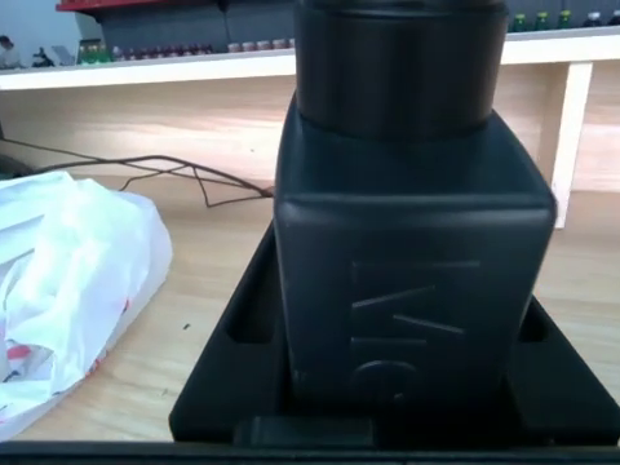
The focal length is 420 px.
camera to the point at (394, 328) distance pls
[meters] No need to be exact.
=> 0.07m.
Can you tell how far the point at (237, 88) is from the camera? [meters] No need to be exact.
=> 0.54m.
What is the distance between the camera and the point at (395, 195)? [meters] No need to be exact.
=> 0.06m.
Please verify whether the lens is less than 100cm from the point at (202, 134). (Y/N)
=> Y.
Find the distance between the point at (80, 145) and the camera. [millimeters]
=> 655mm.
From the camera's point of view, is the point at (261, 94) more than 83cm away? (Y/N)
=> N.
